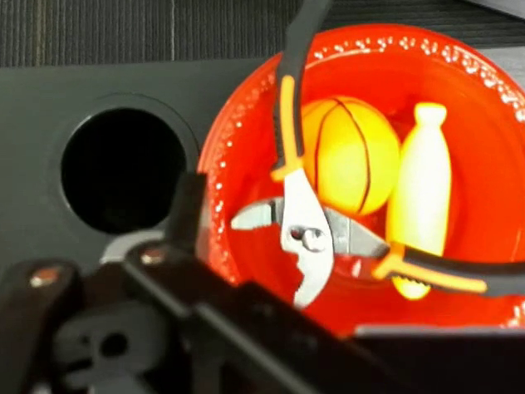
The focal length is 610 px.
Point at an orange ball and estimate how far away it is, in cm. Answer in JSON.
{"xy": [350, 155], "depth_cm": 28.1}
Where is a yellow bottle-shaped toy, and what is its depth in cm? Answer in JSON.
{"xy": [421, 181], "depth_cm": 29.2}
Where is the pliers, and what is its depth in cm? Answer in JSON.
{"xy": [305, 222], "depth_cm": 27.9}
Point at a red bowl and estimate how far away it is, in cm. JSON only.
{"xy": [512, 103], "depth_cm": 28.7}
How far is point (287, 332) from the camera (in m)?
0.09
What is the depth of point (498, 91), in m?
0.29
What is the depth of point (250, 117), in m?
0.29
